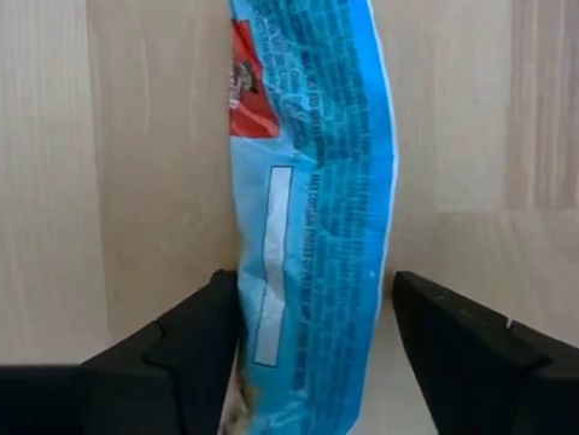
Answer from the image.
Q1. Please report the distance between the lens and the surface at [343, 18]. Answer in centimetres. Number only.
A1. 8.4

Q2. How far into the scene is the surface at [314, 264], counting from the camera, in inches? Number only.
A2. 3.4

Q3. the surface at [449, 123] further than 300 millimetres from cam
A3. No.

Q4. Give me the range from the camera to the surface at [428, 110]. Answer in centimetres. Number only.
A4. 11.0

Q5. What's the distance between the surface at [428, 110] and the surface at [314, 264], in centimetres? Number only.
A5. 5.7

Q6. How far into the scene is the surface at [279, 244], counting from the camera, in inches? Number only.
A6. 3.5

